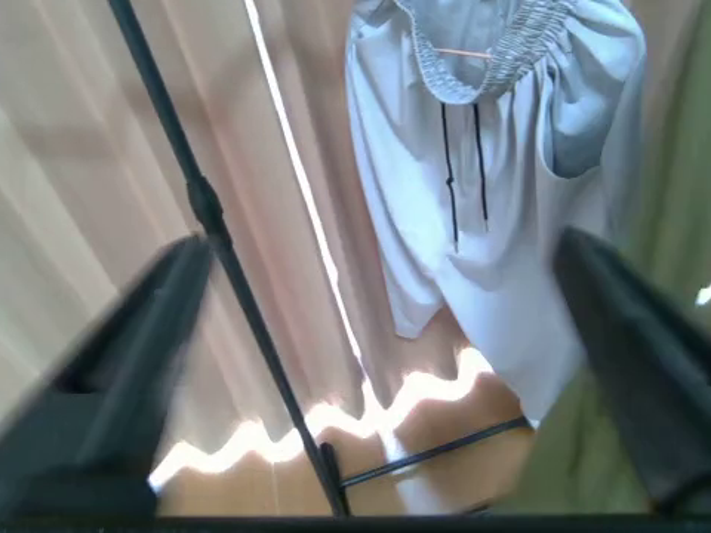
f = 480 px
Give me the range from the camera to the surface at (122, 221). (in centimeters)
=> 82.5
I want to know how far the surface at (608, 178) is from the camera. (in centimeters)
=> 41.2
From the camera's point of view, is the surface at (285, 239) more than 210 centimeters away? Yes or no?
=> No.
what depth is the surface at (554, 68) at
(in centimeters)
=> 38.4
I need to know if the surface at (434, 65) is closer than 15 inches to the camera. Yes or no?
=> No.
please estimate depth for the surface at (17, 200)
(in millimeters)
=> 747
